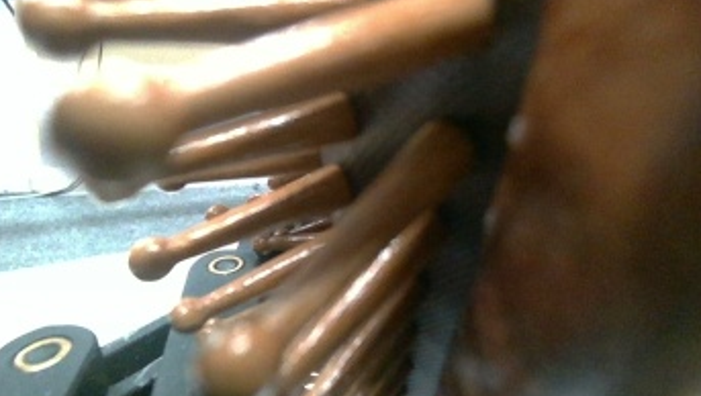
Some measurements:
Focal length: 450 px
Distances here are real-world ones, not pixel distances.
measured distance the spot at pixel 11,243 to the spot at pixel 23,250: 38 mm
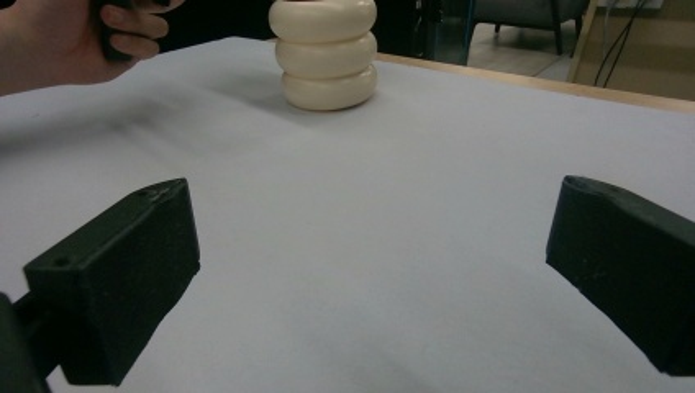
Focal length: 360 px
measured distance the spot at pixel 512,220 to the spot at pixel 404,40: 1465 mm
